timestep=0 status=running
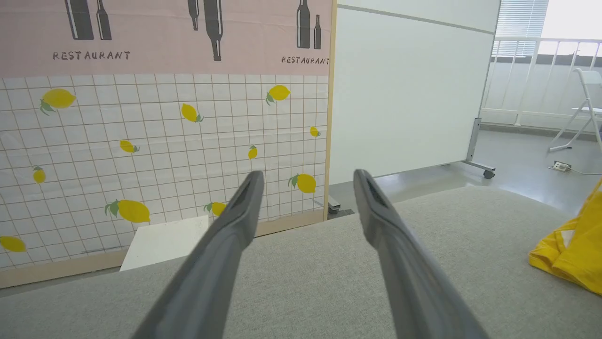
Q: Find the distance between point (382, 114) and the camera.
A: Approximately 118.7 centimeters.
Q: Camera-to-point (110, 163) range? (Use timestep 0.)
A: Approximately 65.4 centimeters.
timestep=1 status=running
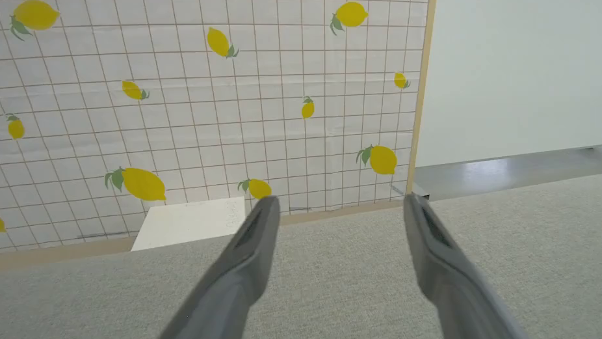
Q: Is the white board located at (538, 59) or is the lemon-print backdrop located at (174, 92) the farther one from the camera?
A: The white board.
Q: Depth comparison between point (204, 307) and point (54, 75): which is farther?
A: Point (54, 75).
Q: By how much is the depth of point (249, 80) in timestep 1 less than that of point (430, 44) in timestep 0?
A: 44.8 centimeters.
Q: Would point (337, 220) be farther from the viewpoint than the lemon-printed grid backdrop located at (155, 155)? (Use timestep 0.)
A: No.
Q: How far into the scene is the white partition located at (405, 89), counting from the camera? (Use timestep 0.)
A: Approximately 118.8 centimeters.
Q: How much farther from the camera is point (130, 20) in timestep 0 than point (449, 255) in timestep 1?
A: 48.9 centimeters.
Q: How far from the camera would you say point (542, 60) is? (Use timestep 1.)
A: Approximately 103.6 centimeters.
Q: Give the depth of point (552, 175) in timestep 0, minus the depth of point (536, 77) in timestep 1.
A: 38.6 centimeters.
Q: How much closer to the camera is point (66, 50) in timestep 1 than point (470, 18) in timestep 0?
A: 58.2 centimeters.
